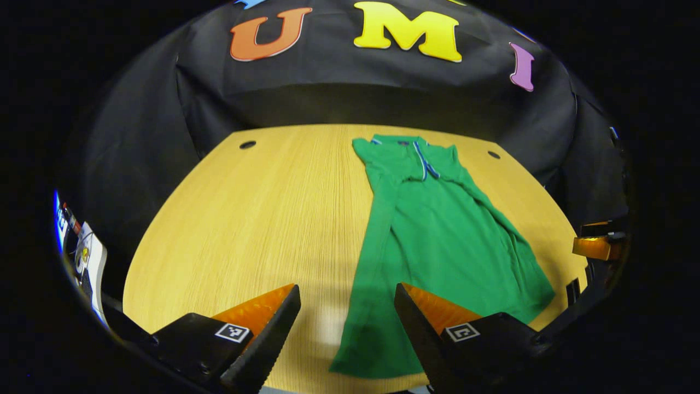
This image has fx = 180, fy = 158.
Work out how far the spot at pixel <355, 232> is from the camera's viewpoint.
Depth: 19.3 cm.
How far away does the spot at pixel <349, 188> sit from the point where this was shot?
Somewhere near 24.5 cm.
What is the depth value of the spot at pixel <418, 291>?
The camera is 10.2 cm from the spot at pixel <418, 291>.
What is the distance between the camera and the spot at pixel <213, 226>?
Approximately 18.4 cm.
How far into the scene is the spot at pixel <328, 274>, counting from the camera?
The spot at pixel <328, 274> sits about 15.5 cm away.
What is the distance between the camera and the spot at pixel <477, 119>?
About 44.2 cm from the camera.
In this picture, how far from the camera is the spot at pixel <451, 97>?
Estimated at 38.6 cm.
